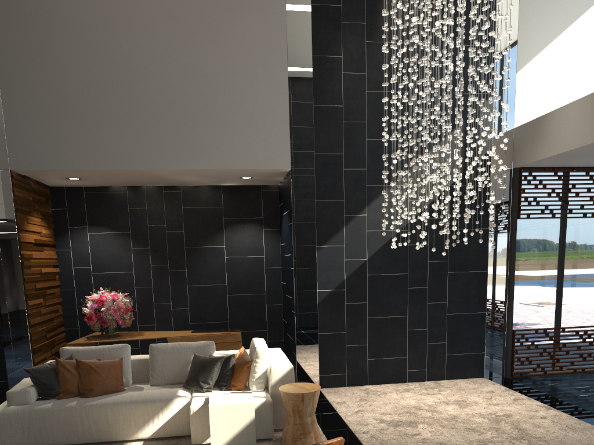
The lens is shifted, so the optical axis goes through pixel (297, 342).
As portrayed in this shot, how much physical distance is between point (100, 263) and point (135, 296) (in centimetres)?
66

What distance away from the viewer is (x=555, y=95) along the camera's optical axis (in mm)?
6474

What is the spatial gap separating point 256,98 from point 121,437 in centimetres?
415

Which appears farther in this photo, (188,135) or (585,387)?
(585,387)

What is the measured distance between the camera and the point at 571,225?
6787mm

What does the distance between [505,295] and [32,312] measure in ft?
20.0

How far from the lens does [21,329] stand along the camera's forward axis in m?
5.94

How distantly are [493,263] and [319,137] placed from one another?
9.32 feet

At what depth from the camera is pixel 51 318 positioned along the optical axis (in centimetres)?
673

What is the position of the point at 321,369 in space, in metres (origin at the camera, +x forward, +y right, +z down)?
(6.58, 0.32, 0.36)

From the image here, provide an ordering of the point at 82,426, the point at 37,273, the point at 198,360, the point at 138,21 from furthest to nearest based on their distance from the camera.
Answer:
the point at 37,273, the point at 138,21, the point at 198,360, the point at 82,426

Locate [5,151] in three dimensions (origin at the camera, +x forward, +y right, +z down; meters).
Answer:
(5.62, -3.27, -2.15)

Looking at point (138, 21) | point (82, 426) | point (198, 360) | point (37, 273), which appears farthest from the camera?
point (37, 273)

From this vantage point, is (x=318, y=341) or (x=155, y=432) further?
(x=318, y=341)

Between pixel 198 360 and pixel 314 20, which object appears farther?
pixel 314 20

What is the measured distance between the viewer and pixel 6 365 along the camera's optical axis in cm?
598

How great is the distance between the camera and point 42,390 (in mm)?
4839

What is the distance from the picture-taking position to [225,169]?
602 centimetres

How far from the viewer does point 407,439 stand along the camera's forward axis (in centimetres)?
469

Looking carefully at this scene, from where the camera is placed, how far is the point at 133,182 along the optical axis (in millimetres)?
6763

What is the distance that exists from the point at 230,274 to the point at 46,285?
2.48 m

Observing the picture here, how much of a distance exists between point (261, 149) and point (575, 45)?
4.29 meters

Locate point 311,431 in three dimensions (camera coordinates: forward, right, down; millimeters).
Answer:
(4616, 136, 826)
